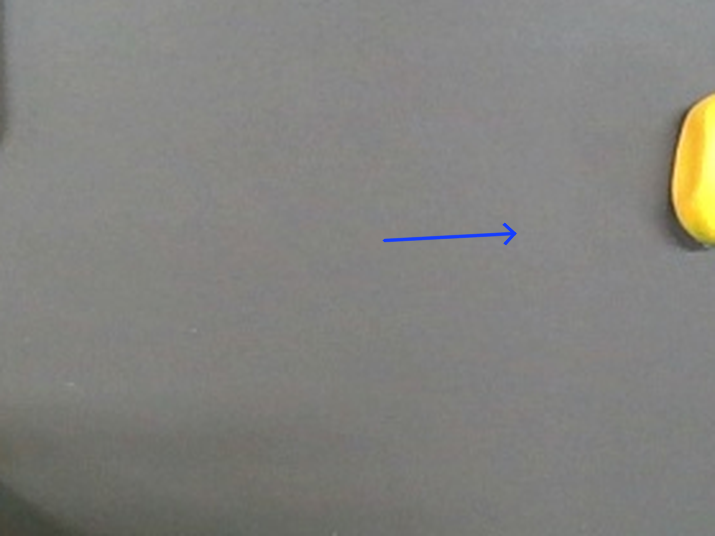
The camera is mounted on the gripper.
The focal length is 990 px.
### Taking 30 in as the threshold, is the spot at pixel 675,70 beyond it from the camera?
Nope.

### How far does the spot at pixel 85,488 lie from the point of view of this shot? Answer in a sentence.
The spot at pixel 85,488 sits about 24.2 in away.

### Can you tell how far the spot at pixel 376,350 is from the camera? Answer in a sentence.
I'd say 23.1 in.

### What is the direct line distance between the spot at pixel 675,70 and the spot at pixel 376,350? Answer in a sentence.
They're about 9.2 in apart.

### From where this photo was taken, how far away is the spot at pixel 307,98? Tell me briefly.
Approximately 22.3 in.

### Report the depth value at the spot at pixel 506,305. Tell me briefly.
Maybe 22.6 in.

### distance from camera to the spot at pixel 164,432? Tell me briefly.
Somewhere near 23.8 in.

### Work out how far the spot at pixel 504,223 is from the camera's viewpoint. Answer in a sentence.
Its depth is about 22.3 in.

